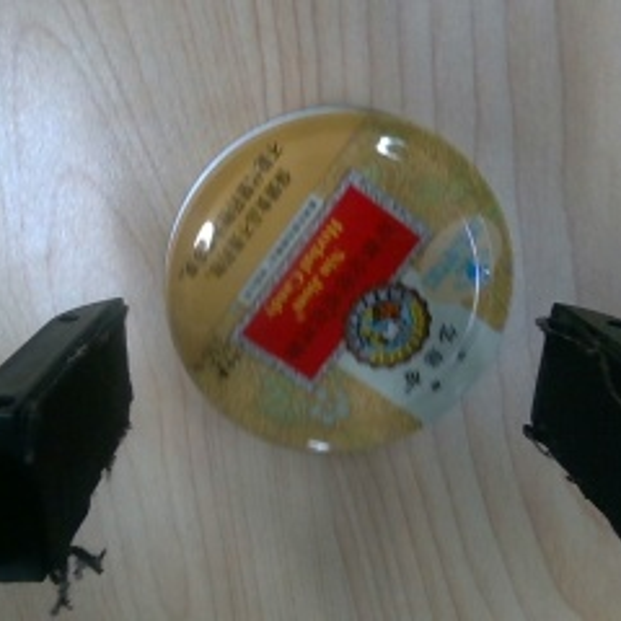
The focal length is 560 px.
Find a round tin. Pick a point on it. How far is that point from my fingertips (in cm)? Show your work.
Where the fingertips would meet: pixel (320, 342), depth ≈ 11.2 cm
Round tin: pixel (340, 278), depth ≈ 11.1 cm
Ahead = object depth - fingertip depth = 11.1 - 11.2 = -0.1 cm
Right of the fingertips ≈ 0.4 cm
Down from the fingertips ≈ -1.3 cm
Total distance = √(ahead² + right² + down²) = √((-0.1)² + 0.4² + (-1.3)²) = 1.4 cm
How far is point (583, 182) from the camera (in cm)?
13.4
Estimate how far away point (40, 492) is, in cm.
6.7
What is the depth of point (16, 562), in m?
0.07
